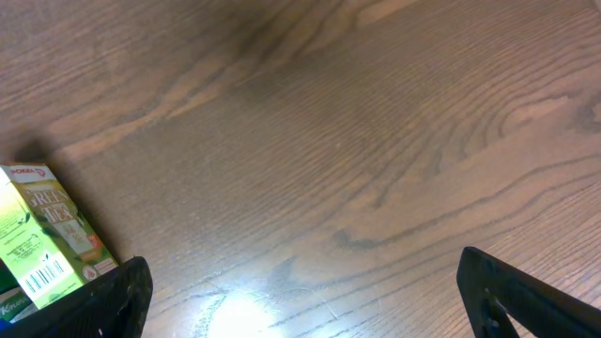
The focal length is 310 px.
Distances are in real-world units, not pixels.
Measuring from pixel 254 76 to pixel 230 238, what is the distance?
0.167 meters

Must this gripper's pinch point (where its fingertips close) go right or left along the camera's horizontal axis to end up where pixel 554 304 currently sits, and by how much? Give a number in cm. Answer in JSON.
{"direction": "right", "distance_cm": 5.2}

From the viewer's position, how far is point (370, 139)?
12.67 inches

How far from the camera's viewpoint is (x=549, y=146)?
342 mm

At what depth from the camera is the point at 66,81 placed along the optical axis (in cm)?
29.6

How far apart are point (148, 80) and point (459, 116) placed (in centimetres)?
33.0

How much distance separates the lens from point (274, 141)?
1.024 feet

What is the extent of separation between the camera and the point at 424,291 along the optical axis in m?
0.318

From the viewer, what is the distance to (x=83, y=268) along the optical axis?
0.806ft

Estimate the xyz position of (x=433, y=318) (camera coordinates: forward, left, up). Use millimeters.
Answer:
(318, -143, -159)

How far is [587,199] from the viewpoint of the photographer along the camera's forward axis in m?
0.343

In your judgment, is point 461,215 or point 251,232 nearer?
point 251,232

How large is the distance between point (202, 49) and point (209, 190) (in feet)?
0.473

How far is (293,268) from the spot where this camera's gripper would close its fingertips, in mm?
222

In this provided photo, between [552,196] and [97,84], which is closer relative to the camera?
[97,84]

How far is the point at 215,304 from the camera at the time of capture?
0.298m

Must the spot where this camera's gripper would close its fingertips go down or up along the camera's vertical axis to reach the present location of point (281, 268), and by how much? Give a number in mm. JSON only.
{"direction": "down", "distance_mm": 67}

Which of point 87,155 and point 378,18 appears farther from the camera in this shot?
point 378,18

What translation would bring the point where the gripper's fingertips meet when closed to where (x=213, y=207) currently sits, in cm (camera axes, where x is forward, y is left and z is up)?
(20.8, 8.3, -0.5)

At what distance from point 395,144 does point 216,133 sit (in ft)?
0.615

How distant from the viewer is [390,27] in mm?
332

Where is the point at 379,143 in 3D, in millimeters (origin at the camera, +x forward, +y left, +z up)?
(323, -87, 26)

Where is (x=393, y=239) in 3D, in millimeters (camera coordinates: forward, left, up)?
(318, -101, -76)

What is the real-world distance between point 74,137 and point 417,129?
34.8cm

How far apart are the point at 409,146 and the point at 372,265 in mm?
131
